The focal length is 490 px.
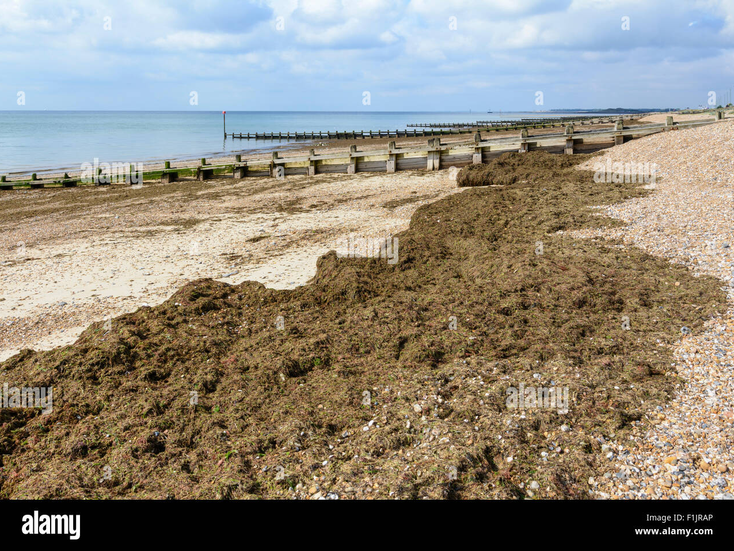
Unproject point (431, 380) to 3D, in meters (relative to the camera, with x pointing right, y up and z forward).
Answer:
(0.73, -1.19, 5.55)

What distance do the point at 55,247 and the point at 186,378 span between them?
33.8 feet

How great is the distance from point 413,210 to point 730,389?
10252 millimetres

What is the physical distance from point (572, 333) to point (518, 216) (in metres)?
5.54

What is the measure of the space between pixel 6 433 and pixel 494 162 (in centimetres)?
1676

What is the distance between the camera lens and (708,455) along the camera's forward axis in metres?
4.11

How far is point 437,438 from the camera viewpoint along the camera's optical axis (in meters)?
4.55

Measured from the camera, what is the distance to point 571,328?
642 centimetres

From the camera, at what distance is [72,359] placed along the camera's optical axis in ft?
19.9

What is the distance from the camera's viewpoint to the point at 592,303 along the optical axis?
7017 millimetres

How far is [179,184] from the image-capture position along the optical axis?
24.3m

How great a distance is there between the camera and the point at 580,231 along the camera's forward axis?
1033 centimetres

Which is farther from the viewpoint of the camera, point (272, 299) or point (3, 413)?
point (272, 299)

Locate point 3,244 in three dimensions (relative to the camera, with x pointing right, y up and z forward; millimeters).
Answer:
(-10773, 931, 14523)

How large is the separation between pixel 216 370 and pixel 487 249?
18.5 feet

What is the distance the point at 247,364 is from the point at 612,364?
4.34m

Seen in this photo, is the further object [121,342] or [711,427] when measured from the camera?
[121,342]

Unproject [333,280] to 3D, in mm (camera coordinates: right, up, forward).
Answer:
(-566, -93, 8305)

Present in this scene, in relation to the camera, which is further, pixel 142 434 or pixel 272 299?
pixel 272 299

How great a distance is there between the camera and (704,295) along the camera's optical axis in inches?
275

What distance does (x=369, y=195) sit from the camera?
17875 mm
